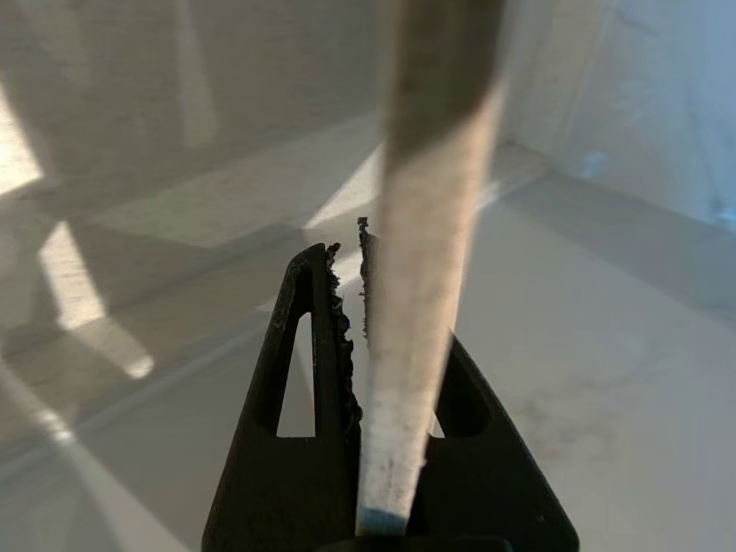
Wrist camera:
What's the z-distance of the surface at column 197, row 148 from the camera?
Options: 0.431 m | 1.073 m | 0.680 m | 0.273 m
0.273 m
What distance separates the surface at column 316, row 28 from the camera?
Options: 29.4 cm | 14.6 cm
29.4 cm
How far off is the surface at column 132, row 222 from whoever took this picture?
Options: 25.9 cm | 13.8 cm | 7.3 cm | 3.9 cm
25.9 cm
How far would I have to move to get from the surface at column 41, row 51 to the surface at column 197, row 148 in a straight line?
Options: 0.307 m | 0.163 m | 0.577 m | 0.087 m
0.087 m
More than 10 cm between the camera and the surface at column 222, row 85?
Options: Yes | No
Yes
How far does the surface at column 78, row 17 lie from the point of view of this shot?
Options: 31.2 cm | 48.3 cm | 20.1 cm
20.1 cm
